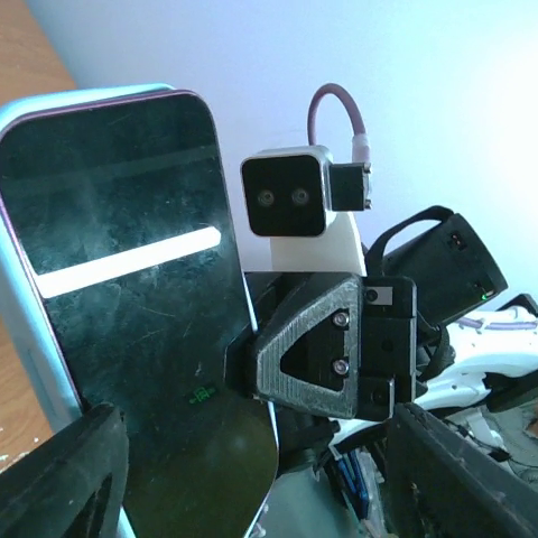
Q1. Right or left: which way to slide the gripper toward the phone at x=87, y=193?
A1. left

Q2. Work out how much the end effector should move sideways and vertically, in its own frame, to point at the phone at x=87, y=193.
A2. left: 35 mm, then up: 48 mm

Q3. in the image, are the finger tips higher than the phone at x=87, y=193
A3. no

